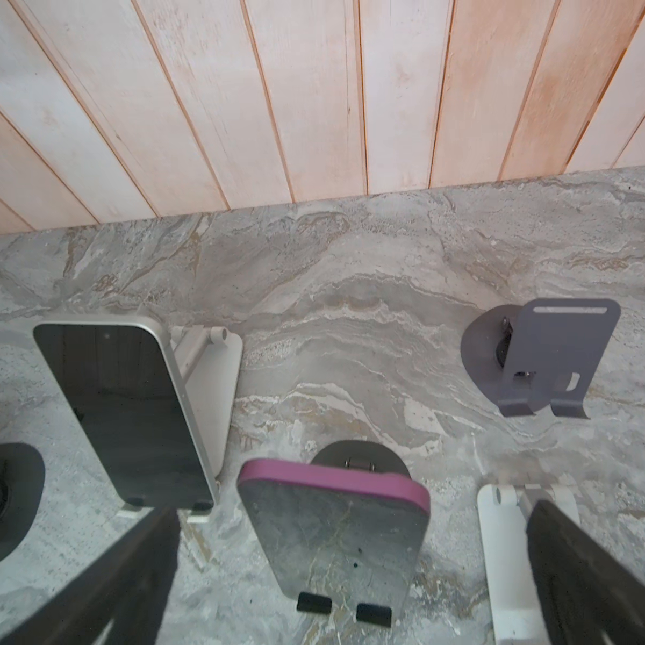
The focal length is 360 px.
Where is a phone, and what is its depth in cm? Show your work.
Pixel: (335, 536)
Edges: (250, 520), (418, 555)
Size in the image = √((418 - 250)² + (555 - 520)²) = 172 px
True size ≈ 7.1 cm
Depth = focal length · true size / size in the image = 360 · 7.1 / 172 = 14.9 cm
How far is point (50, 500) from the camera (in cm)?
27.7
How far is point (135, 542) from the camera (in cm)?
7.8
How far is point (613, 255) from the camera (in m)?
0.33
